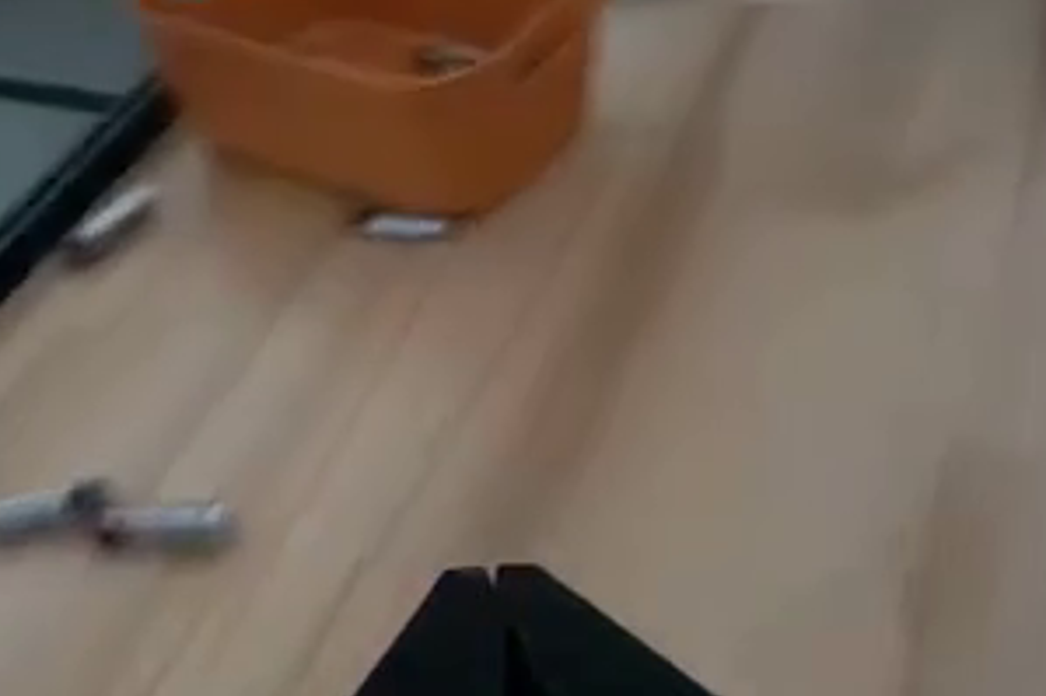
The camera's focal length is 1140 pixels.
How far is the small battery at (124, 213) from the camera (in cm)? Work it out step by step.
True size ≈ 5.1 cm
Endpoints: (69, 255), (155, 190)
Size in pixels = √((155 - 69)² + (255 - 190)²) = 108 px
Distance from the camera = focal length × true size / size in pixels = 1140 × 5.1 / 108 = 53.8 cm
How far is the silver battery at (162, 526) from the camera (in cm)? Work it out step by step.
True size ≈ 5.2 cm
Endpoints: (96, 526), (236, 526)
Size in pixels = 236 - 96 = 140 px
Distance from the camera = focal length × true size / size in pixels = 1140 × 5.2 / 140 = 42.3 cm
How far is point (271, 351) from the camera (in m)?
0.45
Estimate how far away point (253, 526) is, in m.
0.40
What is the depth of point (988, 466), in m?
0.36
